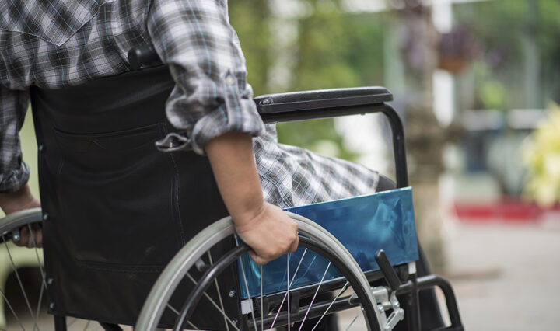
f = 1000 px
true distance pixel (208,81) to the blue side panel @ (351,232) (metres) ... 0.4
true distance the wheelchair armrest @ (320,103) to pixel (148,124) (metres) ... 0.3
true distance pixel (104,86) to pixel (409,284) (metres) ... 0.6
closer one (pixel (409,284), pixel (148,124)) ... pixel (148,124)
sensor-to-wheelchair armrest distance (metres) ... 1.6
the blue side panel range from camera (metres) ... 1.6
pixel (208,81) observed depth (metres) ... 1.4
